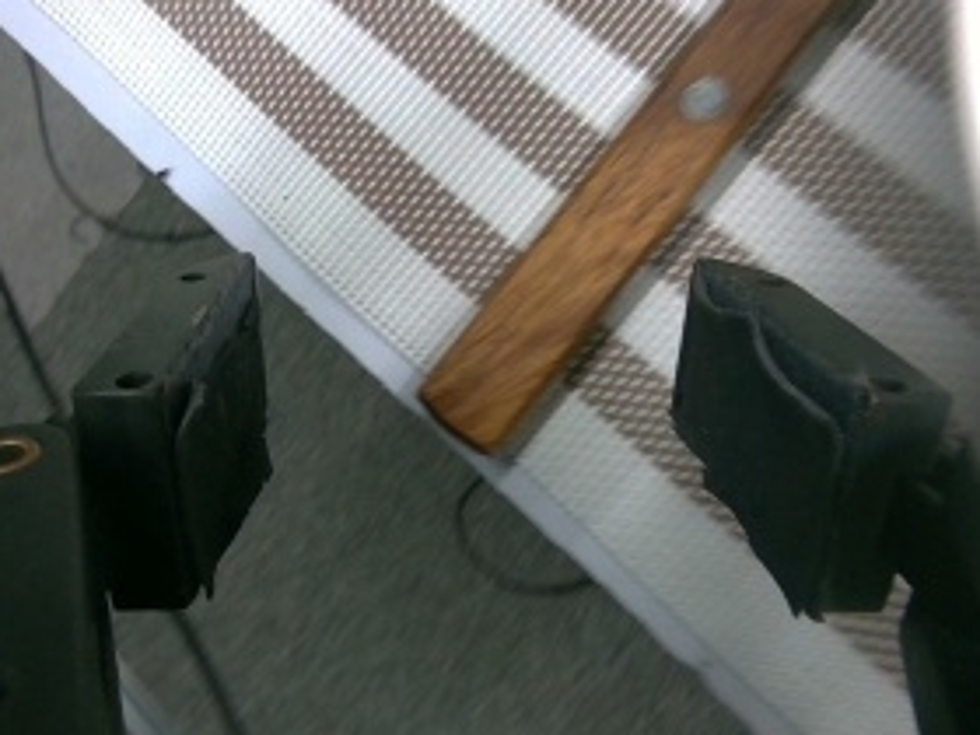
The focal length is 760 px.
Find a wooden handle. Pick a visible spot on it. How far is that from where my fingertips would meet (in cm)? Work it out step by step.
Where the fingertips would meet: at (453, 310), depth: about 10.8 cm
Wooden handle: at (649, 169), depth: about 11.3 cm
Forward = object depth - fingertip depth = 11.3 - 10.8 = 0.5 cm
Right of the fingertips: about 2.9 cm
Down from the fingertips: about -2.1 cm
Straight-line distance = sqrt(forward^2 + right^2 + down^2) = sqrt(0.5^2 + 2.9^2 + (-2.1)^2) = 3.6 cm
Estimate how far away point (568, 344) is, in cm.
11.6
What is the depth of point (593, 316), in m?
0.115
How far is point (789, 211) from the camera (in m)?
0.116
